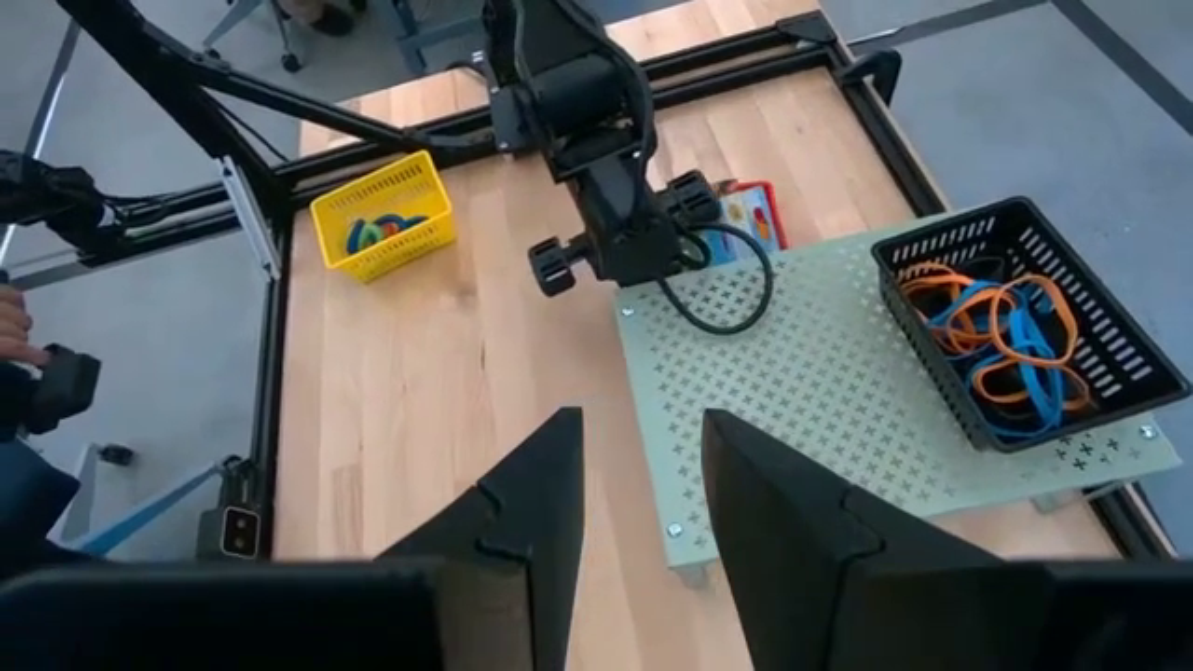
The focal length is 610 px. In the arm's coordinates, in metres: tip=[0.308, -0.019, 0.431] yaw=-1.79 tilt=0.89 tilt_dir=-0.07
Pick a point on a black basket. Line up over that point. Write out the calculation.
Black basket: pixel (1003, 230)
Where the gripper would land: (706, 623)
Gap right in the picture ~ 0.230 m
Gap up in the picture ~ 0.234 m
Picture right, in the arm's axes = (cos(yaw), sin(yaw)) = (cos(-1.79), sin(-1.79)) = (-0.217, -0.976)
Picture up, in the arm's axes = (-sin(yaw), cos(yaw)) = (0.976, -0.217)
Move = gap right * picture right + gap up * picture up = 0.230 * (-0.217, -0.976) + 0.234 * (0.976, -0.217) = (0.178, -0.275) m
Target = tip + move = (0.308, -0.019) + (0.178, -0.275) = (0.486, -0.294) m
Distance to move = sqrt(0.178**2 + (-0.275)**2) = 0.328 m
Lined up before the move (within 0.02 m)? 0.328 >= 0.02, so no
